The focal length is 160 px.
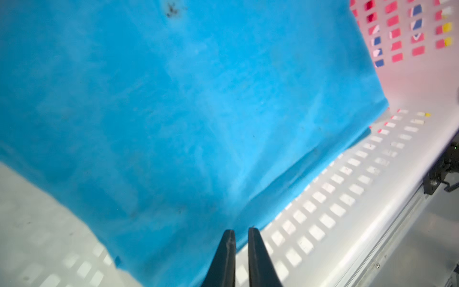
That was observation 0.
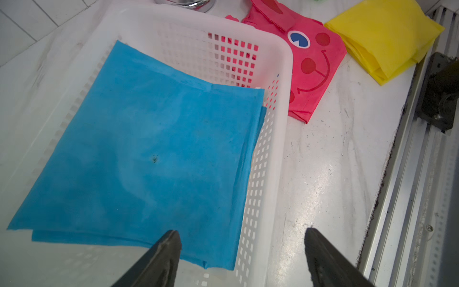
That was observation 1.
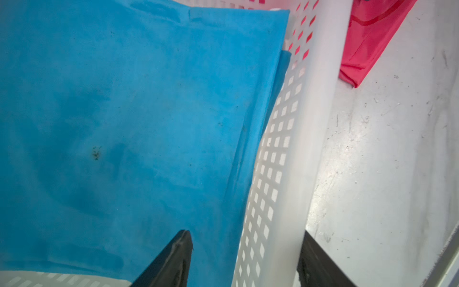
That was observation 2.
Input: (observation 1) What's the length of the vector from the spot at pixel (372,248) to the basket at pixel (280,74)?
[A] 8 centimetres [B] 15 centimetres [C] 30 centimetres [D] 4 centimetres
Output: [C]
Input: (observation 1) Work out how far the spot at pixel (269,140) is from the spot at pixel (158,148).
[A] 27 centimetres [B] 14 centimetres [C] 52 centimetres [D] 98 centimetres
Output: [B]
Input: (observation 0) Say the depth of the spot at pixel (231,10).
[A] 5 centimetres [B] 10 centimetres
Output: [B]
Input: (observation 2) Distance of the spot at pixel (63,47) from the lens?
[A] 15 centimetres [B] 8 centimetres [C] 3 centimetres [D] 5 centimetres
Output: [A]
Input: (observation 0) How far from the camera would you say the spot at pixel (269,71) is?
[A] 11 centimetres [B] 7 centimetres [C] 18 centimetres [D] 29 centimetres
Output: [A]
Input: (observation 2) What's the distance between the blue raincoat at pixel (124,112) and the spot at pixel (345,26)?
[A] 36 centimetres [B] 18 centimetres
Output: [B]
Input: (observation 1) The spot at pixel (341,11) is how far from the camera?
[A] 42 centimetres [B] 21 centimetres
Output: [A]
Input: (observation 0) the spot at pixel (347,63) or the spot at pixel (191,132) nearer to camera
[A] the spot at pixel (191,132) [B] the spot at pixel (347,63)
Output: [A]
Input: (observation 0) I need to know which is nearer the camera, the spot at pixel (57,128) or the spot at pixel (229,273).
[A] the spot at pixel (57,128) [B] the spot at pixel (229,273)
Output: [B]
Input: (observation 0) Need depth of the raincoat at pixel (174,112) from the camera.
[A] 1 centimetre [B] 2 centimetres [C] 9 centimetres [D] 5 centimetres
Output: [C]
